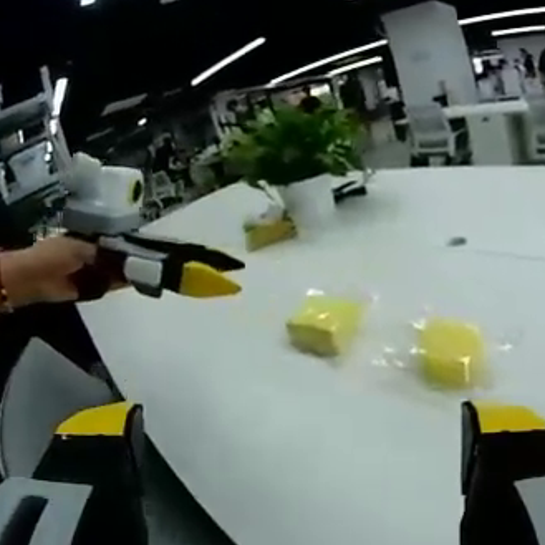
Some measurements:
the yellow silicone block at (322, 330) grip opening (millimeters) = 88
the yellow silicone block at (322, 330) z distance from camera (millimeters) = 440
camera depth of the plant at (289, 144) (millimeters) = 864
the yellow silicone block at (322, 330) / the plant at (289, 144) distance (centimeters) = 56.9
